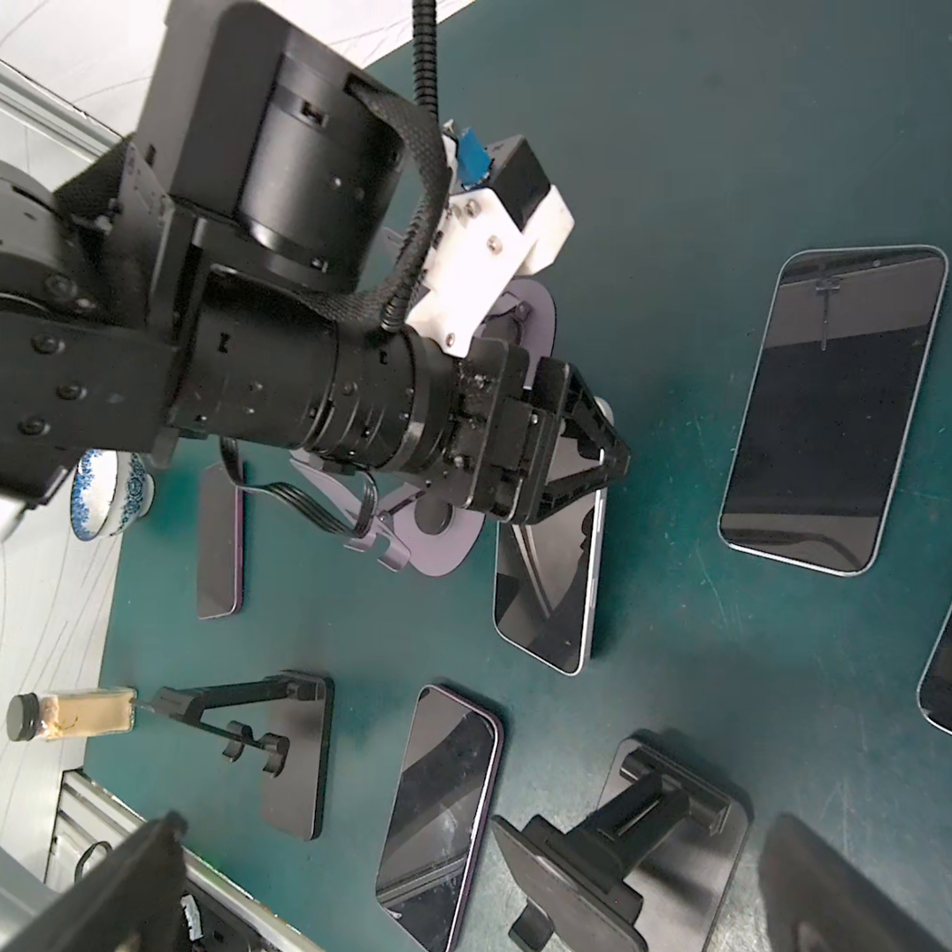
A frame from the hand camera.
Q: distance left right from fingers to the phone located at (856, 300) in centimeters? Return JSON. Use signs: + is right.
A: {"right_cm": 19.4}
Q: I want to know how far the phone located at (856, 300) is from the camera. Use centimeters. Return JSON.
A: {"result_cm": 29.7}
Q: Find how much the phone located at (856, 300) is above or below the end effector axis, per the wrist camera. Use centimeters. Return JSON. Use signs: + is down.
A: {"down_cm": -4.5}
